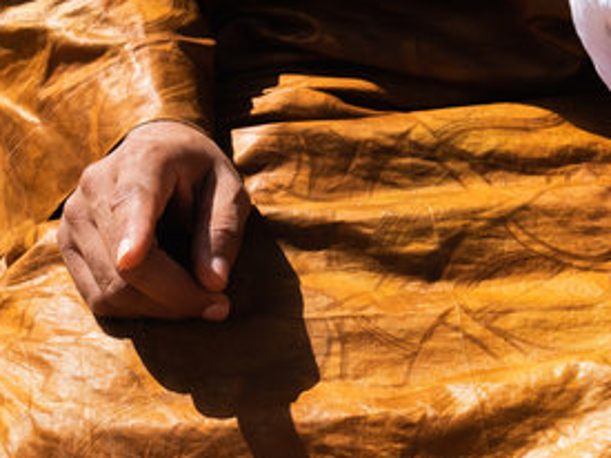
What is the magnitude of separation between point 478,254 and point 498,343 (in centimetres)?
13

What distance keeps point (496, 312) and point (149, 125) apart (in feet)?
1.55

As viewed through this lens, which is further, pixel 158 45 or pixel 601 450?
pixel 158 45

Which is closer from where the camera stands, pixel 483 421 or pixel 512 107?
pixel 483 421

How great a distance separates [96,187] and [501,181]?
497 mm

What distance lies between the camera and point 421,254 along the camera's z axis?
2075 millimetres

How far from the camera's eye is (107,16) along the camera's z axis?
225cm

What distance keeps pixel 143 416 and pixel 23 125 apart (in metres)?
0.51

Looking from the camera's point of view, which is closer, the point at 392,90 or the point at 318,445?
the point at 318,445

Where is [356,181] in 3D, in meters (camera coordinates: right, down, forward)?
(0.06, -0.06, 2.18)

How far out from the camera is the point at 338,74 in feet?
7.62

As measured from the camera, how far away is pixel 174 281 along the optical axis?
1977 mm

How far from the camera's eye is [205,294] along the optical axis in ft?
6.56

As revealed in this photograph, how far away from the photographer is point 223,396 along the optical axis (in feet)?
6.49

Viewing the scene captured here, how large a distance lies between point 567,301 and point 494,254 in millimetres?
109

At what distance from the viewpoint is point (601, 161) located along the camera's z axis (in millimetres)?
2197

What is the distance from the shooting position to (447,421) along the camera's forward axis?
1.91 metres

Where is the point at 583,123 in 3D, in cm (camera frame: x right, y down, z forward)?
(35, -13, 224)

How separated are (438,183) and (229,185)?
0.28 m

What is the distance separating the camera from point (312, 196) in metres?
2.17

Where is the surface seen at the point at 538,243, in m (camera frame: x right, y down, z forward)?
(0.27, 0.02, 2.07)
